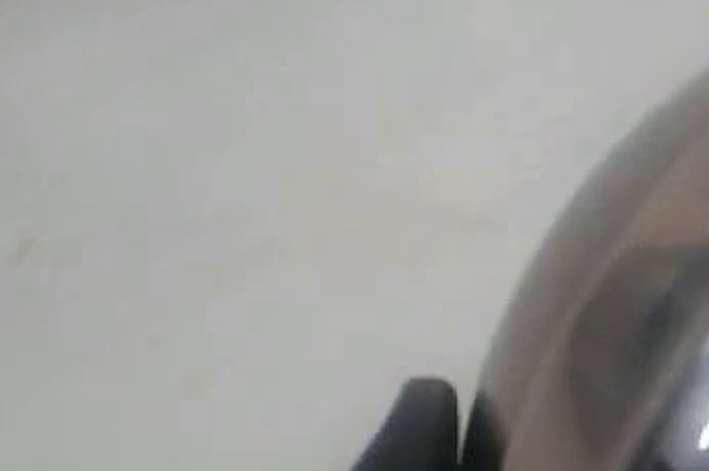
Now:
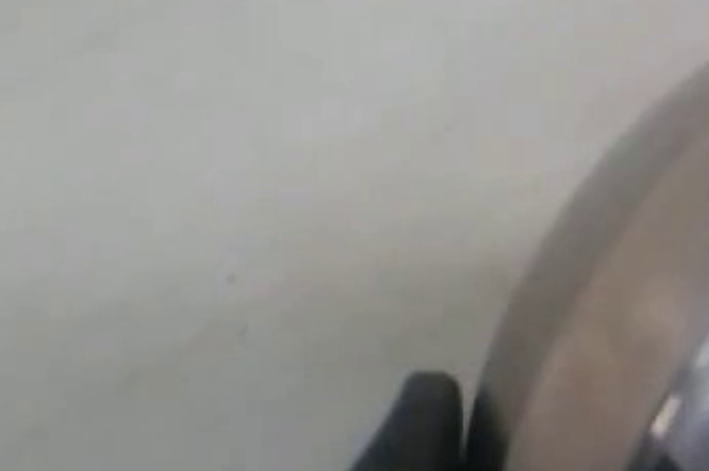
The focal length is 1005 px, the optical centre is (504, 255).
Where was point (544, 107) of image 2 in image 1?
[494, 117]
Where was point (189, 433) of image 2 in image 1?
[258, 339]
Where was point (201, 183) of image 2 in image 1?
[267, 162]
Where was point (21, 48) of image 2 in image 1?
[153, 69]
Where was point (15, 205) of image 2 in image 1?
[146, 173]
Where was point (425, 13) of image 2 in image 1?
[412, 52]
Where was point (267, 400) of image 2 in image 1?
[311, 318]
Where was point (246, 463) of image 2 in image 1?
[297, 364]
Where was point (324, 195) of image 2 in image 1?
[348, 173]
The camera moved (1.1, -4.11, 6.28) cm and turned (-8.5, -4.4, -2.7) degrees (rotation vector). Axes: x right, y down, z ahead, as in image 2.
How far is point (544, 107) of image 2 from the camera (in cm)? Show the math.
Same point in image 1: (494, 117)
Lens distortion: small
With the camera's turn undone = (494, 117) rotated by (8.5, 4.4, 2.7) degrees = (583, -38)
Disparity in y = -38 - 107 = -145 px
Pixels from centre = -38 - 255 = -293 px
Depth = (focal length * move down - pixels from centre * move ahead) / disparity = (1005 * (-4.11) - (-293) * 6.28) / (-145) = (-4130.55 - (-1840.04)) / (-145) = -2290.51 / (-145) = 15.8 cm
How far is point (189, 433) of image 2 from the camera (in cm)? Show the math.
Same point in image 1: (258, 339)
Lens distortion: small
With the camera's turn undone = (258, 339) rotated by (8.5, 4.4, 2.7) degrees = (339, 180)
Disparity in y = 180 - 433 = -253 px
Pixels from centre = 180 - 255 = -75 px
Depth = (focal length * move down - pixels from centre * move ahead) / disparity = (1005 * (-4.11) - (-75) * 6.28) / (-253) = (-4130.55 - (-471)) / (-253) = -3659.55 / (-253) = 14.5 cm
